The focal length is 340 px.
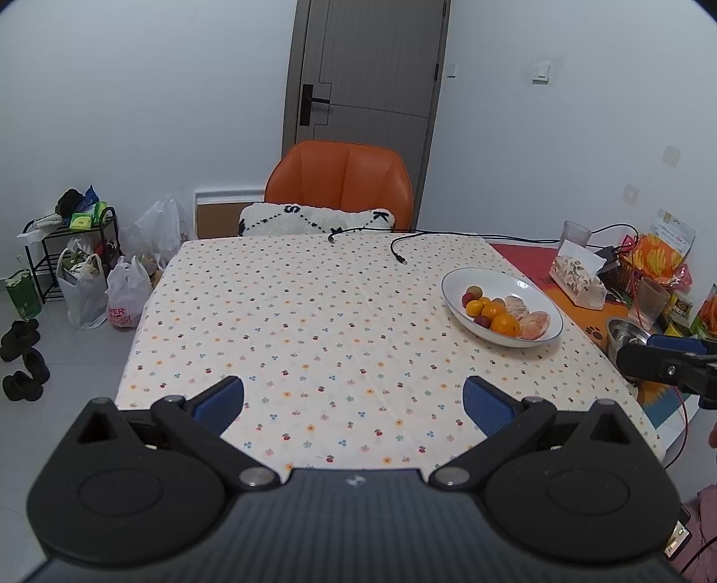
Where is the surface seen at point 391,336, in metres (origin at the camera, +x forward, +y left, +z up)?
(0.450, -0.049, -0.049)

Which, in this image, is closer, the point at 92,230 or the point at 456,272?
the point at 456,272

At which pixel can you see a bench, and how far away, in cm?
(314, 314), 47.1 cm

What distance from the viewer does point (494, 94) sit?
1.271 m

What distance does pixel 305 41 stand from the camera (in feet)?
4.506

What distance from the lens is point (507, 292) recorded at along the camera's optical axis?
21.93 inches

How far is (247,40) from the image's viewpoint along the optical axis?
129.2 centimetres

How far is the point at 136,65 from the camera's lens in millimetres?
1149

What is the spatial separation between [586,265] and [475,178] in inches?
42.62

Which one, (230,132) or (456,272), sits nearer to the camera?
(456,272)

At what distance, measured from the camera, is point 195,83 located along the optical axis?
133.9 cm

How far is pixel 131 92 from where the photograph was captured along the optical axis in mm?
1227

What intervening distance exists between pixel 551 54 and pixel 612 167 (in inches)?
21.91

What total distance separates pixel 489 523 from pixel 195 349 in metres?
0.400

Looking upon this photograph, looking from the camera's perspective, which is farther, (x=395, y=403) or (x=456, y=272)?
(x=456, y=272)

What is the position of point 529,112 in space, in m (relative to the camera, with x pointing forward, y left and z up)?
(1.101, -0.728, 0.786)

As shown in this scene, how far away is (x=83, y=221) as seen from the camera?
1.317 meters

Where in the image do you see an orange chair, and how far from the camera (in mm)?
[339, 189], 1092 mm

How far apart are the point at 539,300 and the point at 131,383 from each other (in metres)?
0.621
